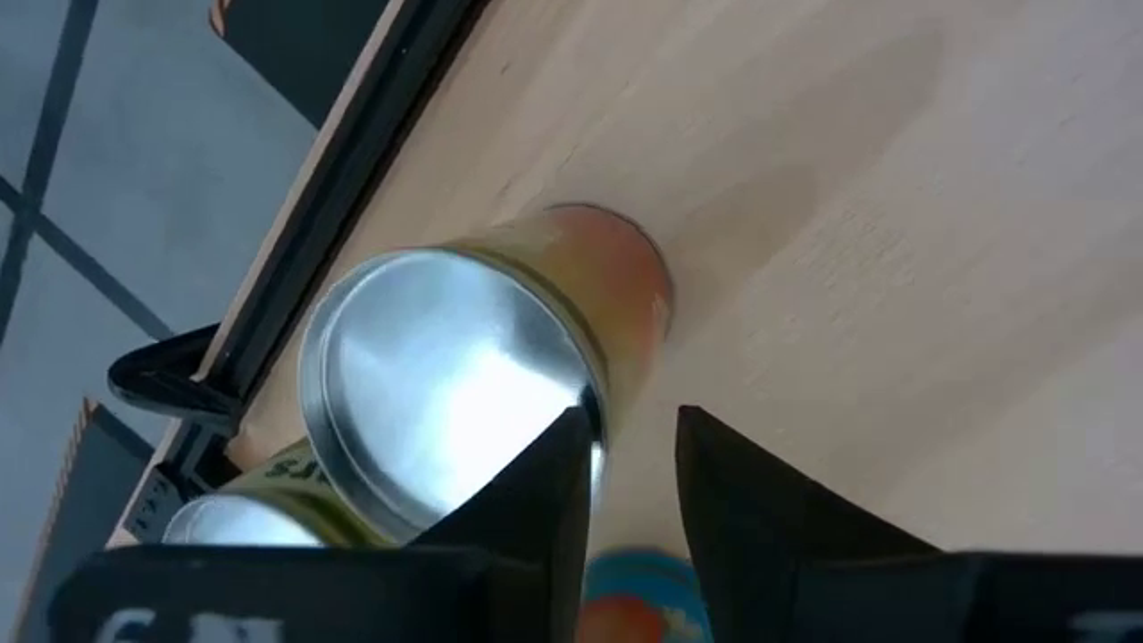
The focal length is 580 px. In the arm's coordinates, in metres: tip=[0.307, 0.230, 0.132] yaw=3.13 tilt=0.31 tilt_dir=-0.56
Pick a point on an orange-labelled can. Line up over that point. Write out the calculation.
Orange-labelled can: pixel (456, 384)
Where the gripper would land: (680, 333)
Offset right in the image ≈ -0.038 m
Offset up in the image ≈ 0.005 m (measured parallel to the ground, though from here the point appears below the landing spot)
Image right, in the arm's axes = (cos(yaw), sin(yaw)) = (cos(3.13), sin(3.13)) = (-1.000, 0.012)
Image up, in the arm's axes = (-sin(yaw), cos(yaw)) = (-0.012, -1.000)
Move = offset right · image right + offset up · image up = -0.038 · (-1.000, 0.012) + 0.005 · (-0.012, -1.000) = (0.038, -0.005) m
Target = tip + move = (0.307, 0.230) + (0.038, -0.005) = (0.345, 0.225) m
Distance to move = √(0.038² + (-0.005)²) = 0.038 m
Already lined up (within 0.02 m)? 0.038 ≥ 0.02, so no
